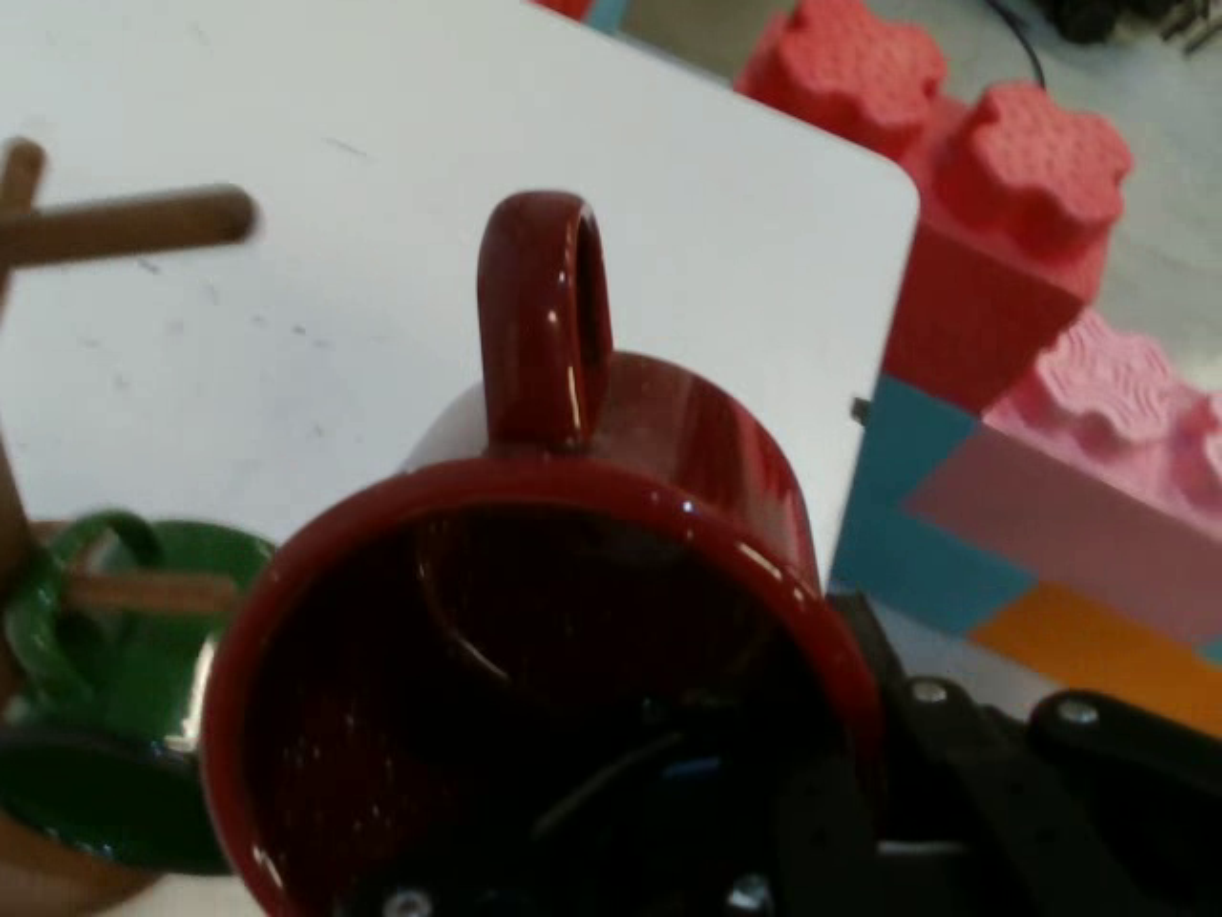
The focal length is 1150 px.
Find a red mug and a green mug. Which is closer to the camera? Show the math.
Red mug: at (587, 486), depth ≈ 12.7 cm
Green mug: at (100, 726), depth ≈ 29.0 cm
Compare the depths: 12.7 < 29.0
Answer: red mug
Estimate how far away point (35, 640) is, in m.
0.284
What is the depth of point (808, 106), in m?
0.791
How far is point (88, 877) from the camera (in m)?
0.386
